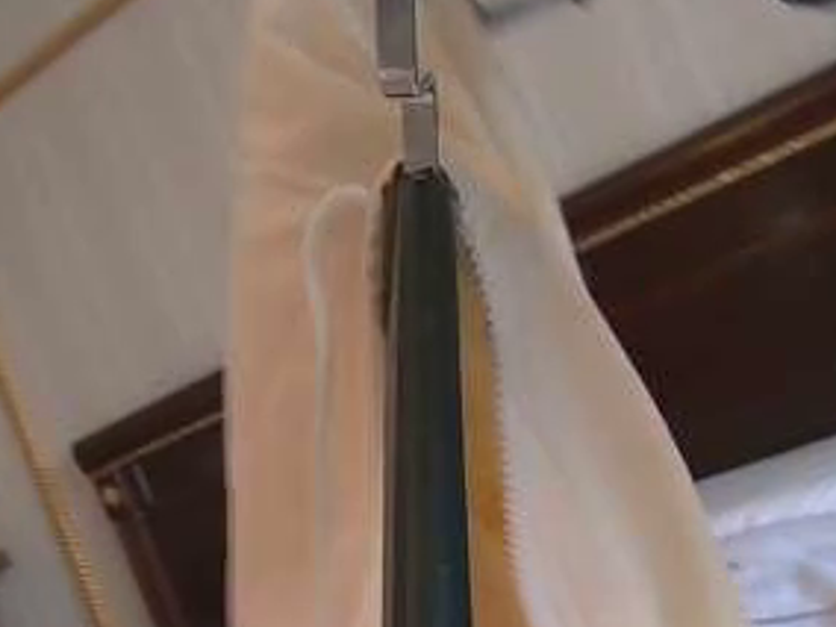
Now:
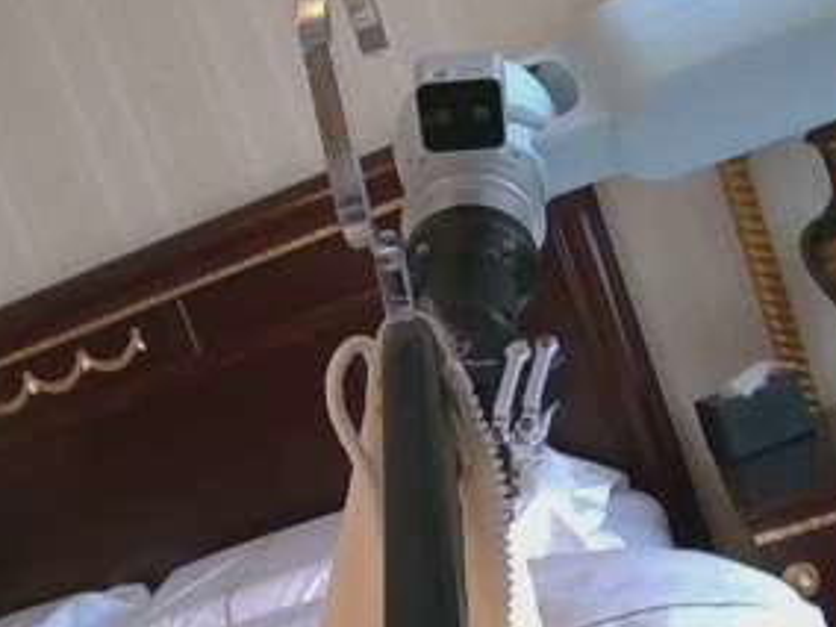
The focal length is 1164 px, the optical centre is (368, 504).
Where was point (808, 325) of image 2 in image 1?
out of view
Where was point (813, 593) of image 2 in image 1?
out of view
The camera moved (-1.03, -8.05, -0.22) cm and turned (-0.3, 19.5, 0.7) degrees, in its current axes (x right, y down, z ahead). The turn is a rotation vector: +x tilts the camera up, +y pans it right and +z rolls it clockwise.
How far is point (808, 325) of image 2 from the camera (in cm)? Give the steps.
Match in image 1: out of view, so can't triangulate
Estimated depth ≈ 180.4 cm
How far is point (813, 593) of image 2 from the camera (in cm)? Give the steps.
Match in image 1: out of view, so can't triangulate
Estimated depth ≈ 140.9 cm
